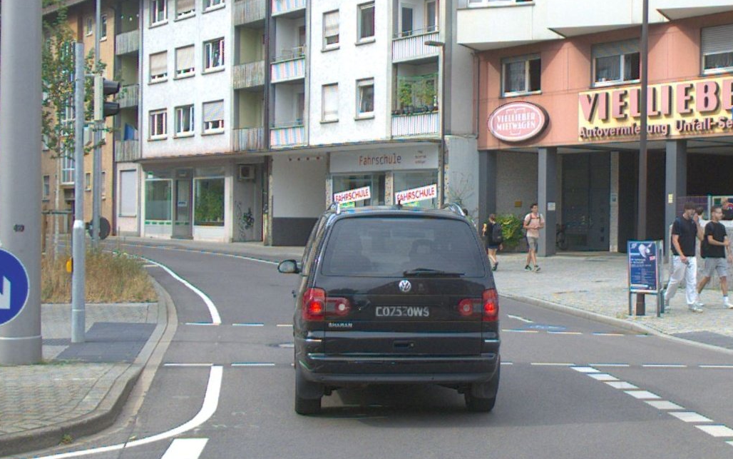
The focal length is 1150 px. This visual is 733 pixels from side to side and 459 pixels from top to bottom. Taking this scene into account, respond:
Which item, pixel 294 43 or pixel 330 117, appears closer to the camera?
pixel 330 117

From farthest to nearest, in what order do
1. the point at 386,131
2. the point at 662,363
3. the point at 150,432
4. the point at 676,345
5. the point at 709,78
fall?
the point at 386,131 → the point at 709,78 → the point at 676,345 → the point at 662,363 → the point at 150,432

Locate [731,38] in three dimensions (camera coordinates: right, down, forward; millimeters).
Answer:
(10435, -5204, 32141)

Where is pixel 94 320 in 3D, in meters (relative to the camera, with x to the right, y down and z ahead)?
(-4.15, 1.32, 18.09)

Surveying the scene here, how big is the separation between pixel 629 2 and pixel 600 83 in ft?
9.87

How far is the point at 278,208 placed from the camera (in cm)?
5082

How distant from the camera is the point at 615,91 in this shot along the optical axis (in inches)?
1403

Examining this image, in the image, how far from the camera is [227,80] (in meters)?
54.2

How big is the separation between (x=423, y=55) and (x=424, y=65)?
49.0 inches

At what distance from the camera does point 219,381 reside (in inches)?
479

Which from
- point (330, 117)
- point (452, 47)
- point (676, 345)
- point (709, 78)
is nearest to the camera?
point (676, 345)

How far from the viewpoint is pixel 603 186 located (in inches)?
1771

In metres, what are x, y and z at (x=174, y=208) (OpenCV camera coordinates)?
(-9.61, -1.03, 58.80)

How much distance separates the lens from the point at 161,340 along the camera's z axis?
16.1 metres

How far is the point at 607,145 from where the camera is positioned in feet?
125

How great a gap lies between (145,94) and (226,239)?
11.6 metres

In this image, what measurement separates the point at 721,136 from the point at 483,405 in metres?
25.0

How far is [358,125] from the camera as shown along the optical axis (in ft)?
148

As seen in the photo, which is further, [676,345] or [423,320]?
[676,345]

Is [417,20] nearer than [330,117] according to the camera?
Yes

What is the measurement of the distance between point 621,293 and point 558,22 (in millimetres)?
13678

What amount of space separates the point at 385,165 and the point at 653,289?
24.5 m

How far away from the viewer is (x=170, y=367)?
43.3 feet
